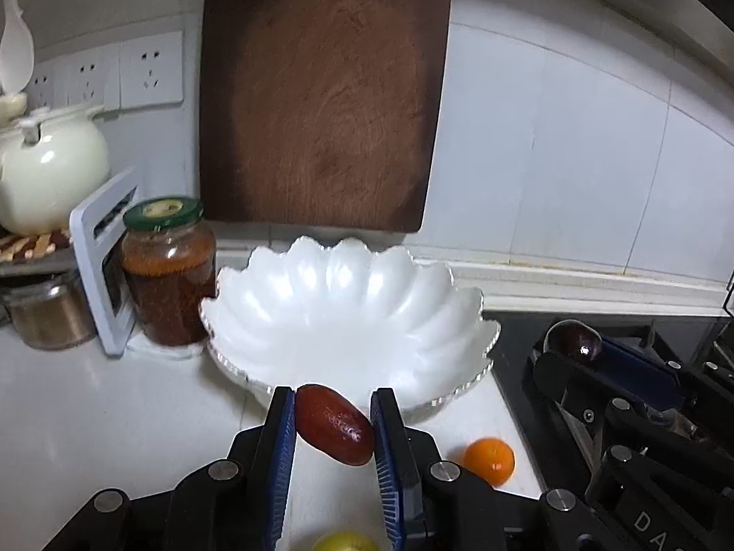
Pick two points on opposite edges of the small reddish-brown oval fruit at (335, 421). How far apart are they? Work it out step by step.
Actual span ~ 1.7 cm
Opposite edges: (319, 449), (347, 401)
Span in the image = sqrt((347 - 319)**2 + (449 - 401)**2) = 56 px
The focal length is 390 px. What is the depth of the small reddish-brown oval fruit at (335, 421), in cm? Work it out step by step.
Distance from the camera = focal length * actual span / span in the image = 390 * 1.7 / 56 = 11.8 cm
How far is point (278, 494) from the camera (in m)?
0.075
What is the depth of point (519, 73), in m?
0.378
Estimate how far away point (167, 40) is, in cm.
34.6
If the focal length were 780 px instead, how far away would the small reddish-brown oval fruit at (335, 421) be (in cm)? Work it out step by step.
Distance from the camera = focal length * actual span / span in the image = 780 * 1.7 / 56 = 23.7 cm
